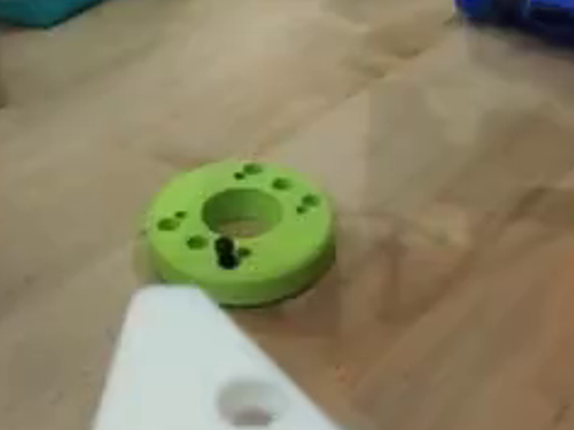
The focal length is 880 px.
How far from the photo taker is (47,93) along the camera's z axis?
539mm

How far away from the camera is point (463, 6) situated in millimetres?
608

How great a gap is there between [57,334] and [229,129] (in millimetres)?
170

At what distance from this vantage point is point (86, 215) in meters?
0.451

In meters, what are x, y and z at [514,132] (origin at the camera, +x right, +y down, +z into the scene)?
(0.136, -0.049, 0.516)

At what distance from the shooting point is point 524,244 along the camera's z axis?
0.437 m

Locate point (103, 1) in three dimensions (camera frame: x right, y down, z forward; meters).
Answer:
(-0.128, -0.151, 0.635)

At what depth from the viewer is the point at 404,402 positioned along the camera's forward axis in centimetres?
36.0

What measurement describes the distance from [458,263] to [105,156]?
0.200 m

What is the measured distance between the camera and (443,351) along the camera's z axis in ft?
1.250

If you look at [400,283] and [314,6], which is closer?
[400,283]

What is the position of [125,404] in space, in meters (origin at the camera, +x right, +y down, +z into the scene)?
(-0.019, 0.023, 0.110)

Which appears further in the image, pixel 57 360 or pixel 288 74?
pixel 288 74

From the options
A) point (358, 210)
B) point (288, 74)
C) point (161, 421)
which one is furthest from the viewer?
point (288, 74)

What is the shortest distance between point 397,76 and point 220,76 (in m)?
0.112

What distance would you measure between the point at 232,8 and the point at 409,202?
24.5 centimetres

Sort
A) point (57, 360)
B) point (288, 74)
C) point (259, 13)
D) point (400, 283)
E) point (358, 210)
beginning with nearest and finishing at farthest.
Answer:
point (57, 360), point (400, 283), point (358, 210), point (288, 74), point (259, 13)

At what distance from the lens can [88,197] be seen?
1.515ft

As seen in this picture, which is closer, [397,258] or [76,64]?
[397,258]

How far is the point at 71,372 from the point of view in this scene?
37.3cm

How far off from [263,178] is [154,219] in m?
0.059

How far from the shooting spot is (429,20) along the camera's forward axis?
2.041 feet

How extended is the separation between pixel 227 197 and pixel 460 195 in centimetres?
12.5
